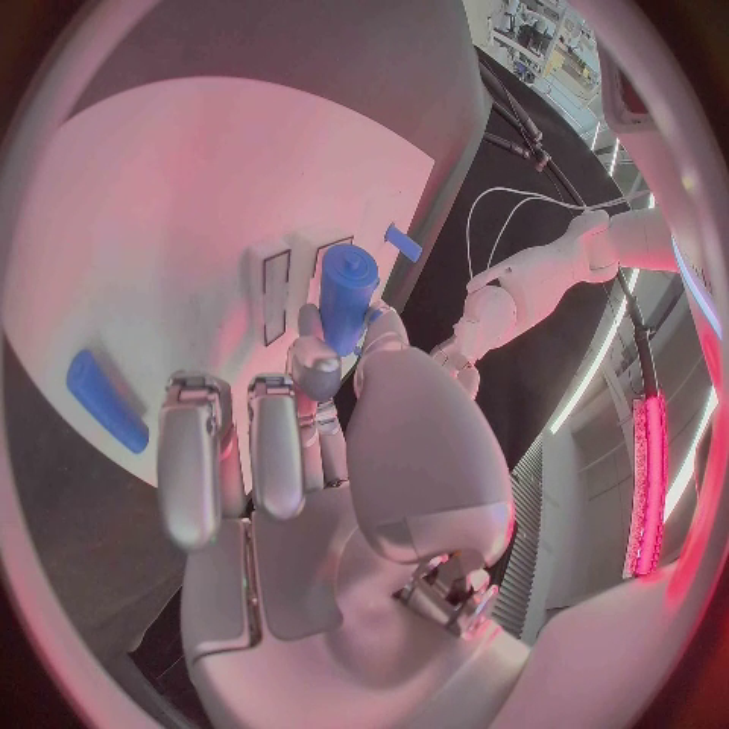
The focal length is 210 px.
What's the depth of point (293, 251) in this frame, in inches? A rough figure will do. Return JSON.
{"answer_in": 4}
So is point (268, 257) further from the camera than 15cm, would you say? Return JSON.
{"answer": false}
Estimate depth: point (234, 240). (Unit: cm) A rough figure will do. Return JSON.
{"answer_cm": 8}
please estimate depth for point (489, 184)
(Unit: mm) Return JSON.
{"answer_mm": 465}
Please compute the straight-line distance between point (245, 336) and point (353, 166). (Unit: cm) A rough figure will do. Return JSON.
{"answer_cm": 12}
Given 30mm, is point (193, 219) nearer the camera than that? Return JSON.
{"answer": false}
